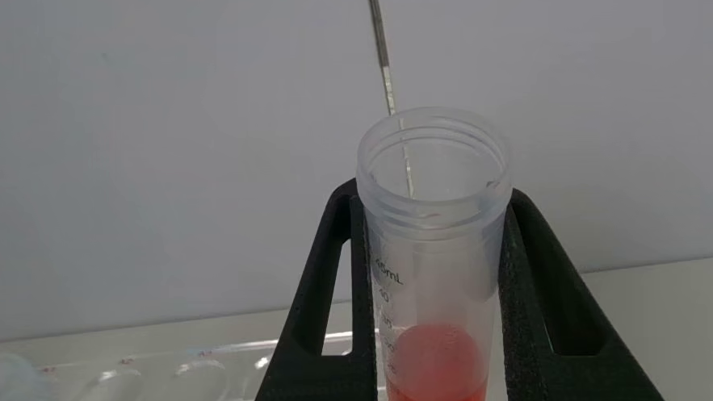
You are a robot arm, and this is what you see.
how far away is the surface at (582,57) from the camera in this shot
Answer:
Approximately 261mm.
how far away is the surface at (222,379) from the camera in this shot
Answer:
Approximately 279mm.
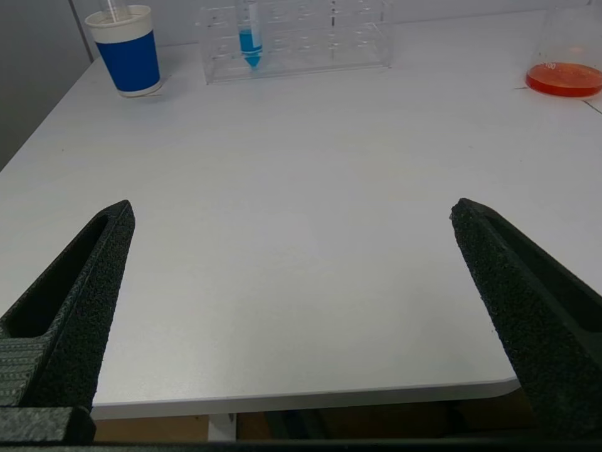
how far away is the surface at (244,135) from the camera in this shot
Answer:
Approximately 424mm.
how far away is the surface at (205,249) from the camera in this shot
Answer:
Approximately 299mm.
